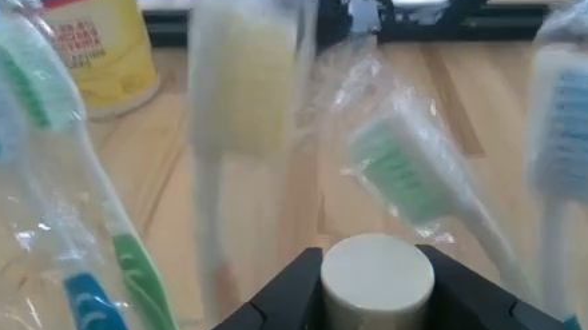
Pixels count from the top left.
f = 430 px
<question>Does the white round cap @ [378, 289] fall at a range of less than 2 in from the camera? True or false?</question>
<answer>False.</answer>
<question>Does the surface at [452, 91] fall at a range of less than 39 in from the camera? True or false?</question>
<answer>True.</answer>
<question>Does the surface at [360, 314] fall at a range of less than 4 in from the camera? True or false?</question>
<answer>True.</answer>
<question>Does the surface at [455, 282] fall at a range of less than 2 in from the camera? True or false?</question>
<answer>False.</answer>
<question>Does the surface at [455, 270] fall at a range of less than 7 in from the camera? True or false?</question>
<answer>True.</answer>
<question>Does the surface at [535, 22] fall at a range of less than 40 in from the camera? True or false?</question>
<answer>True.</answer>
